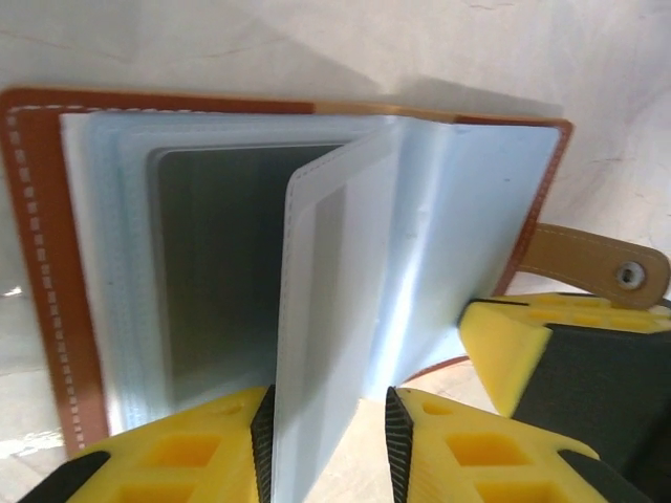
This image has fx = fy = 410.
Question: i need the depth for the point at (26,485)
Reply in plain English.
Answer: The depth is 10.2 centimetres.

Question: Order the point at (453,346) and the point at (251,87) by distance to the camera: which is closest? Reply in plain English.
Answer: The point at (251,87), it seems.

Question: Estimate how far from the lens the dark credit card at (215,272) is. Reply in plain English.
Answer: I'd say 9.8 centimetres.

